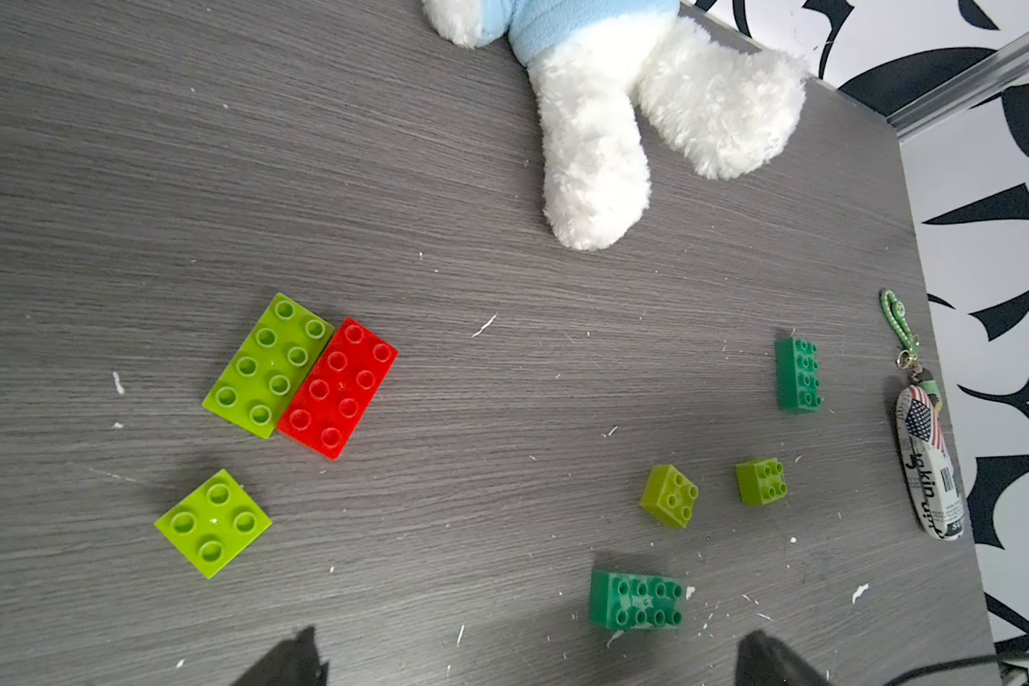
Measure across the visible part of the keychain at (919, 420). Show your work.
Actual size ≈ 27.8 cm
Opposite edges: (894, 294), (943, 539)
Size in pixels = sqrt((943 - 894)^2 + (539 - 294)^2) = 250 px
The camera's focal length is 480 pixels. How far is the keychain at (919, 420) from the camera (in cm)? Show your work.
Distance from the camera = focal length * actual size / size in pixels = 480 * 27.8 / 250 = 53.4 cm
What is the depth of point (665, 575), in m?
0.351
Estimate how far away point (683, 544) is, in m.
0.364
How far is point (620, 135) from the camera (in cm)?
30.4
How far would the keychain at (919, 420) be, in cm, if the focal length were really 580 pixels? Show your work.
Distance from the camera = focal length * actual size / size in pixels = 580 * 27.8 / 250 = 64.5 cm
